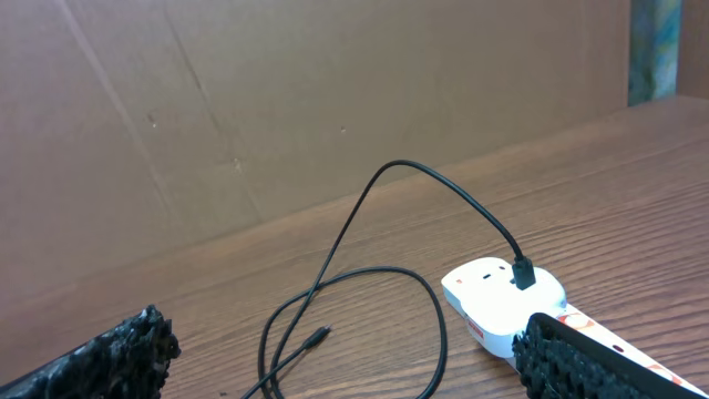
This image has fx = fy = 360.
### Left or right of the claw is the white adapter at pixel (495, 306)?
right

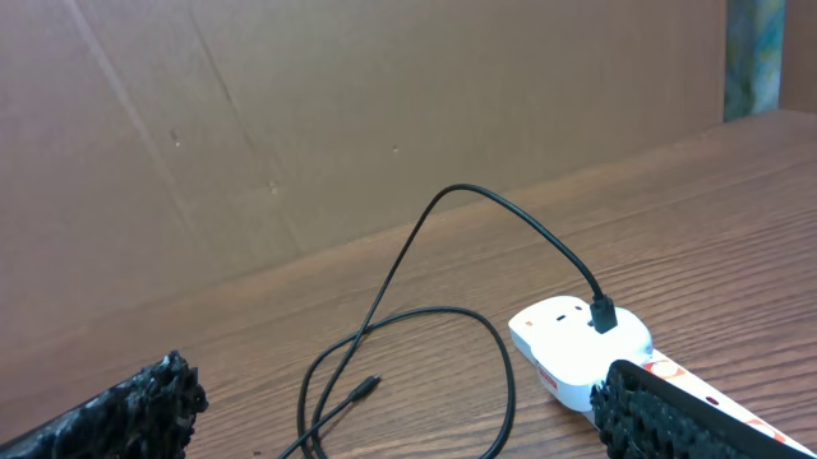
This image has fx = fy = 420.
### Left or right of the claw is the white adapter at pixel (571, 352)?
right

